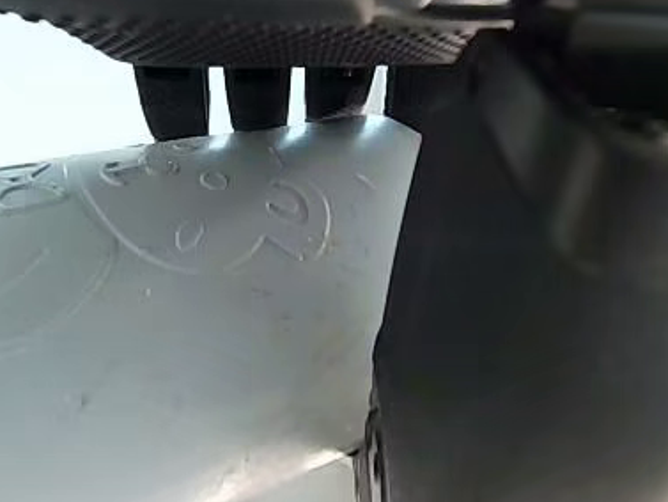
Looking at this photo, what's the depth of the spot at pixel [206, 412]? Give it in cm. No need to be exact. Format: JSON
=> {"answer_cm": 8}
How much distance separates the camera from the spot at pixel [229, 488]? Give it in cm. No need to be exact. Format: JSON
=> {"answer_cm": 8}
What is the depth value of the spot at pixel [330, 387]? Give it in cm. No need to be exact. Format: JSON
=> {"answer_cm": 9}
